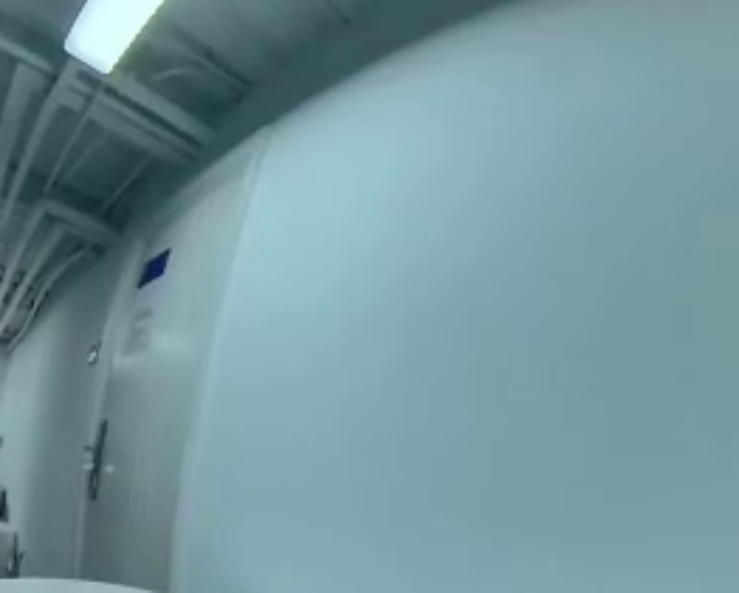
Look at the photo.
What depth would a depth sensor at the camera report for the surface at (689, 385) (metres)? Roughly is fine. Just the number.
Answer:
0.41
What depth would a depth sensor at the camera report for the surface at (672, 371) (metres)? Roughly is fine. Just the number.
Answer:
0.43
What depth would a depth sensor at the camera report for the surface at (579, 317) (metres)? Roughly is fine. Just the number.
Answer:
0.54
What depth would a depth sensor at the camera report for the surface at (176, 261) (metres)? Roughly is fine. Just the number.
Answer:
1.58
